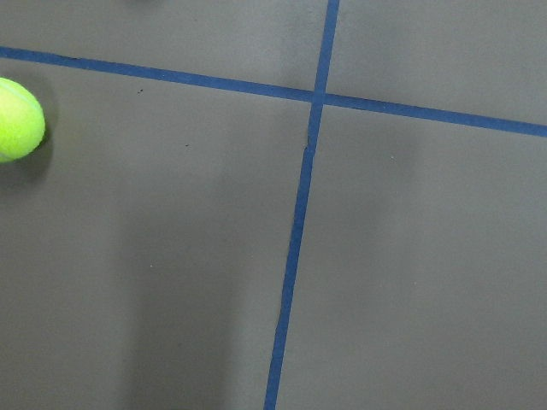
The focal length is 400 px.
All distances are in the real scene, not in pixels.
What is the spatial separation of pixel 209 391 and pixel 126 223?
0.165 metres

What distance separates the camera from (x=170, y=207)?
13.85 inches

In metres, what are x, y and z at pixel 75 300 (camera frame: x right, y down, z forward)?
(-0.177, 0.086, 0.351)

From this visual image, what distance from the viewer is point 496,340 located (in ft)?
1.120

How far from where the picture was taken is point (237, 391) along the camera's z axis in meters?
0.345

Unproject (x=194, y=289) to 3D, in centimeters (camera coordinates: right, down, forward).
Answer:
(-7.1, 7.6, 34.9)

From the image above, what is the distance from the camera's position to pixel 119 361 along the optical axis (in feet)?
1.144

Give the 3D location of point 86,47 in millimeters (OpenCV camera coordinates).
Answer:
(-170, -142, 358)

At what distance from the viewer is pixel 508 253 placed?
1.127 feet

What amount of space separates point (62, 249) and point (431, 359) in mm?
338

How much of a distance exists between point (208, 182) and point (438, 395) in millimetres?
274

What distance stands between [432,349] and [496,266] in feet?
0.299

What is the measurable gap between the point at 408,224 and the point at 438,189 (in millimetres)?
40

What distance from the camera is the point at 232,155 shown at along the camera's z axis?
35.2 cm

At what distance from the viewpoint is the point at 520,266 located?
343 mm

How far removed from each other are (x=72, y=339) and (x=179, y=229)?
0.447ft

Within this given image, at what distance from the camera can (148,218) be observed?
0.352 metres

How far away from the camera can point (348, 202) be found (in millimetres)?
348
